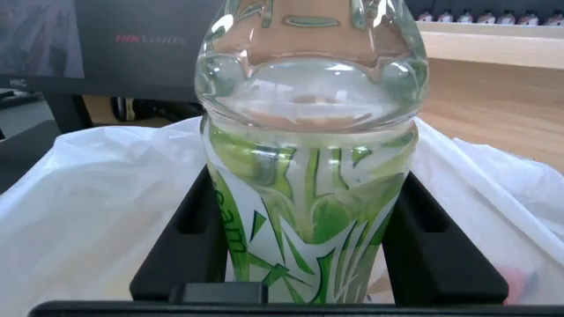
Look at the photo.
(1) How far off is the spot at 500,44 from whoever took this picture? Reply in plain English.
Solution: Relative to the camera, the spot at 500,44 sits at a depth of 20.6cm.
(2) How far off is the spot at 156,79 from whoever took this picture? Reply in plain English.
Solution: Relative to the camera, the spot at 156,79 sits at a depth of 31.0cm.
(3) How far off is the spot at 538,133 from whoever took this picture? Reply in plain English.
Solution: Relative to the camera, the spot at 538,133 sits at a depth of 31.3cm.
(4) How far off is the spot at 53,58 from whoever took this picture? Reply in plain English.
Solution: Relative to the camera, the spot at 53,58 sits at a depth of 32.0cm.
